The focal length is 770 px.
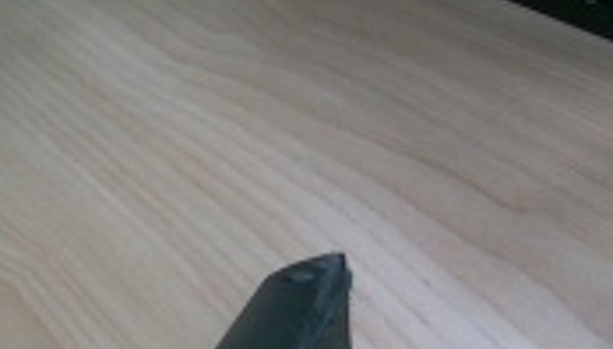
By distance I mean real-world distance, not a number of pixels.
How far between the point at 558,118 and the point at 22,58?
0.779ft

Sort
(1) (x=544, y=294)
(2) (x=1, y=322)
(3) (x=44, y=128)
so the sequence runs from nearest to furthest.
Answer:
1. (1) (x=544, y=294)
2. (2) (x=1, y=322)
3. (3) (x=44, y=128)

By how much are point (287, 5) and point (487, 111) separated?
110 millimetres

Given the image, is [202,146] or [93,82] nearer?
[202,146]

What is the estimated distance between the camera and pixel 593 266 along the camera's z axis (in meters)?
0.19

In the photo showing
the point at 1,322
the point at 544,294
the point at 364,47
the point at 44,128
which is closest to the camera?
the point at 544,294

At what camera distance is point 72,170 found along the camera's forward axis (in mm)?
303

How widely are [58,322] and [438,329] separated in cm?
12.4

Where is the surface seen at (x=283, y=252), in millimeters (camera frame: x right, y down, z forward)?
(-6, 24, 238)

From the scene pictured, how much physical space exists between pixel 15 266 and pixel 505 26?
18.5 centimetres

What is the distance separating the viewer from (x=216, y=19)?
330 mm

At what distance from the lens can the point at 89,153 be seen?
12.00 inches

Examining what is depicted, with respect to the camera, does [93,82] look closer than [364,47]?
No

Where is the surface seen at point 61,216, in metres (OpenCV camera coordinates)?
(-0.082, 0.016, 0.288)

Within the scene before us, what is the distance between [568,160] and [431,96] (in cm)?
5.6

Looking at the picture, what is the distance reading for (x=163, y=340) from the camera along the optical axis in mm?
234

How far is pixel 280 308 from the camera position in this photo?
86 mm

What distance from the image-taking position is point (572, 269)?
194 mm

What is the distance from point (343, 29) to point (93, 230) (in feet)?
0.37

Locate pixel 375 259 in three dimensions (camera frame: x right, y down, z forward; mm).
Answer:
(20, 25, 223)

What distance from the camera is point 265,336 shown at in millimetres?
79

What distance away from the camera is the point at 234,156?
274mm
